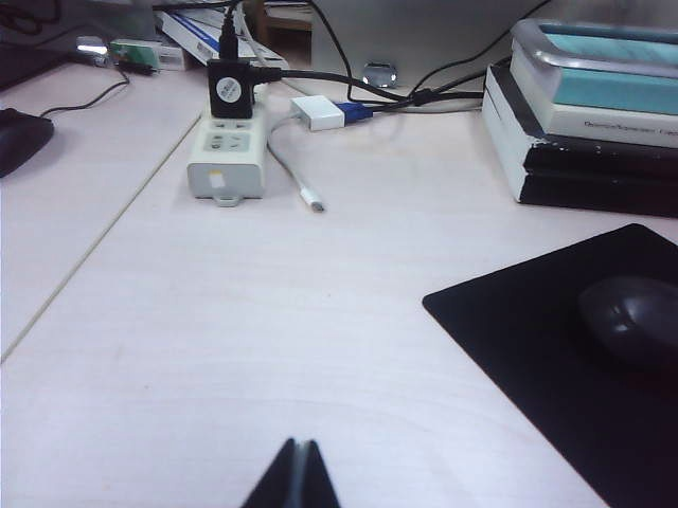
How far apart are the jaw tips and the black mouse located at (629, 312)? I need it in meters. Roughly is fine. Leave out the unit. 0.23
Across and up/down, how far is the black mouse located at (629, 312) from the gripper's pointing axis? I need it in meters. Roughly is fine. right 0.16 / down 0.07
